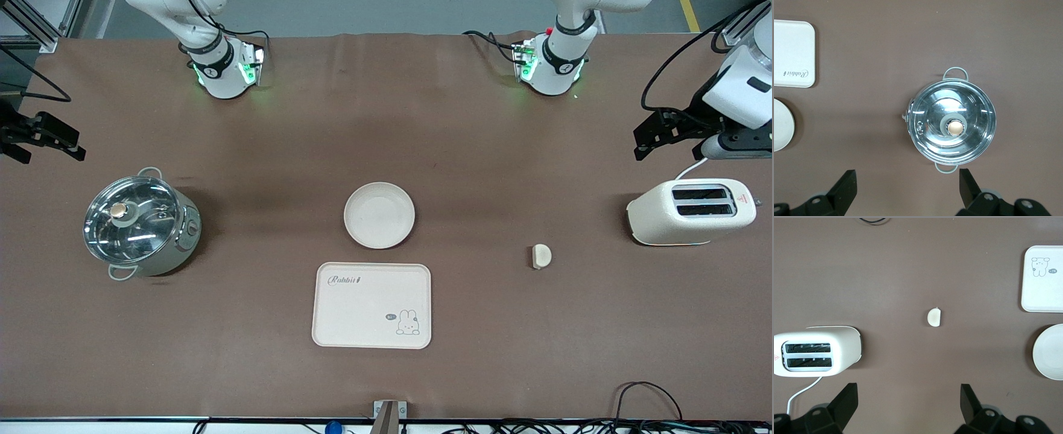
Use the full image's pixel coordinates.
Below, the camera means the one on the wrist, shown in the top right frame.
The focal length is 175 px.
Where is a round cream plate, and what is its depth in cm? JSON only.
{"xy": [781, 126], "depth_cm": 62.2}
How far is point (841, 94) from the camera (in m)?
0.608
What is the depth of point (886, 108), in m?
0.610
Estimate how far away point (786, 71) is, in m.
0.599
